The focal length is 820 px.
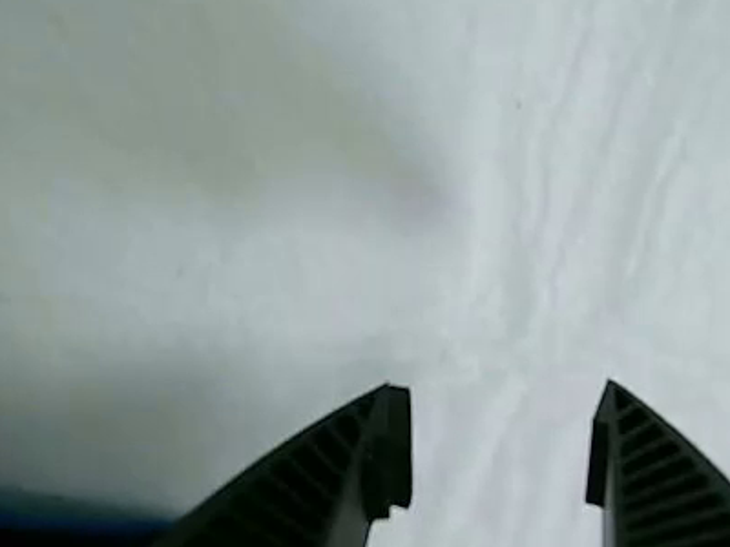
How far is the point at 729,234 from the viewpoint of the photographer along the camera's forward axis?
0.495ft

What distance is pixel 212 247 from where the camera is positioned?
0.534 feet

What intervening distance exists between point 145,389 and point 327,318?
4.2 centimetres

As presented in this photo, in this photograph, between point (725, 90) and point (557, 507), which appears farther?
point (557, 507)

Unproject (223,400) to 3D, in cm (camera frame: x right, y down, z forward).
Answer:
(-2.9, 2.6, 17.5)

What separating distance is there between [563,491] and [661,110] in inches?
3.26

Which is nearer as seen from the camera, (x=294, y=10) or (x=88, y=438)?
(x=294, y=10)

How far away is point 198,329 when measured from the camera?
16.9 centimetres

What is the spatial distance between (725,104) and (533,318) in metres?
0.05

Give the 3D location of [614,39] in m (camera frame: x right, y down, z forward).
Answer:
(0.043, -0.041, 0.141)

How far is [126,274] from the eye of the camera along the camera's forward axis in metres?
0.17

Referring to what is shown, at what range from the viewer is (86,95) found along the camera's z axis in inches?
6.12

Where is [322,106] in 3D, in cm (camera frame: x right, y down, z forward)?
(-0.8, -3.0, 15.1)

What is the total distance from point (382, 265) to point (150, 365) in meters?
0.05

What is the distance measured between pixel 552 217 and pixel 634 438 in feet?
0.18

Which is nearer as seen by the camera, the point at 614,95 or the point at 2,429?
the point at 614,95

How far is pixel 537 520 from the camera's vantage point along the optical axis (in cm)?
17.7

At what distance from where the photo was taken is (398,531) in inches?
7.16

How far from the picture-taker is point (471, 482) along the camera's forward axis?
0.18m

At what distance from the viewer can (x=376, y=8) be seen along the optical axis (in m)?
0.14

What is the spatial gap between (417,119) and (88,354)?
8.2 centimetres
